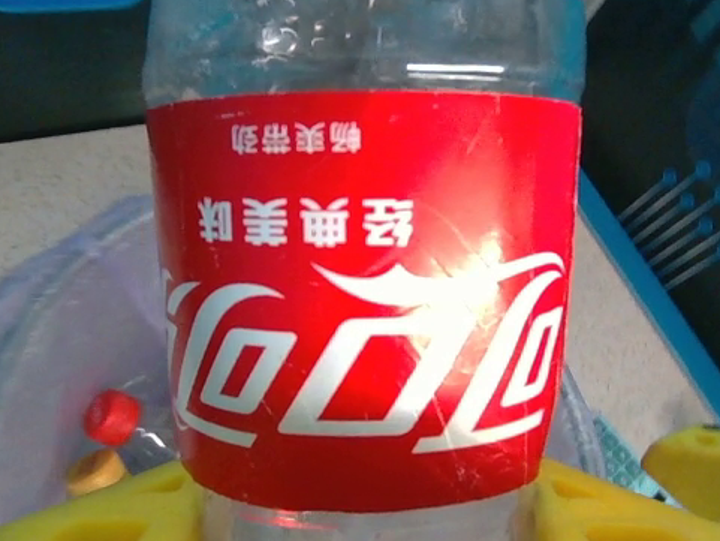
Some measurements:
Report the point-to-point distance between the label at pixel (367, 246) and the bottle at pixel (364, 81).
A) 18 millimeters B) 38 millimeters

A

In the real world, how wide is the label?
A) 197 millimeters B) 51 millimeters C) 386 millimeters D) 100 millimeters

B

